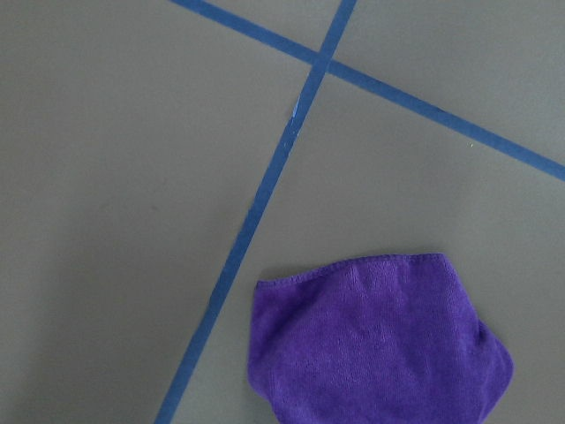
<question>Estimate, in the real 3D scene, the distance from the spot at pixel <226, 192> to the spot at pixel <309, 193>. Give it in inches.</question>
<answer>roughly 2.2 inches</answer>
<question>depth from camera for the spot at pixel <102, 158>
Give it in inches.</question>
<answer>roughly 10.6 inches</answer>
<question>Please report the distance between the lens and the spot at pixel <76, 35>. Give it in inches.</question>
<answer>roughly 10.6 inches</answer>
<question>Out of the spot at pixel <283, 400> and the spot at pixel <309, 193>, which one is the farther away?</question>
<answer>the spot at pixel <309, 193></answer>
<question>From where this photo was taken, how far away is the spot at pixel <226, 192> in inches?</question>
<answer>roughly 10.8 inches</answer>
